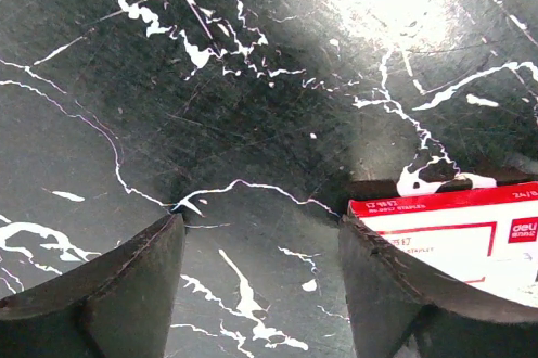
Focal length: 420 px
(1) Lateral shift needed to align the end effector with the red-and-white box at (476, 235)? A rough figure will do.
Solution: Right by 3 in
